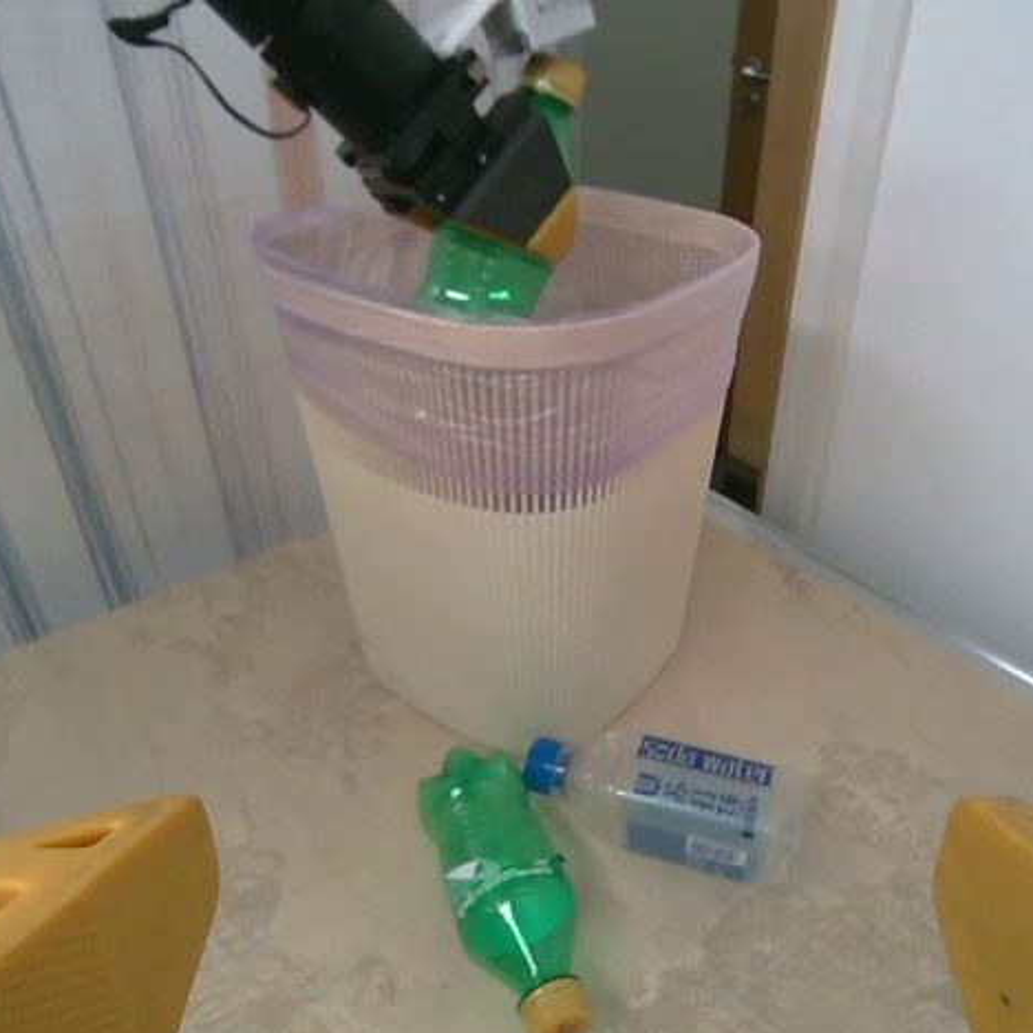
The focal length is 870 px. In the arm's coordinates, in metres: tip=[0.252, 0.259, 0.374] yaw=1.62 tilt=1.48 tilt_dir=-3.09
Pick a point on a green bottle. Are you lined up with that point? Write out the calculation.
Green bottle: at (488, 279)
Where the gripper would land, going straight down: below the image
Gap right in the image: about -0.043 m
Gap up in the image: about 0.348 m
Image right, in the arm's axes = (cos(yaw), sin(yaw)) = (cos(1.62), sin(1.62)) = (-0.049, 0.999)
Image up, in the arm's axes = (-sin(yaw), cos(yaw)) = (-0.999, -0.049)
Move = gap right * image right + gap up * image up = -0.043 * (-0.049, 0.999) + 0.348 * (-0.999, -0.049) = (-0.346, -0.060) m
Goal = tip + move = (0.252, 0.259) + (-0.346, -0.060) = (-0.094, 0.199) m
Distance to move = sqrt((-0.346)^2 + (-0.060)^2) = 0.351 m
Lined up (within 0.02 m)? 0.351 >= 0.02, so no
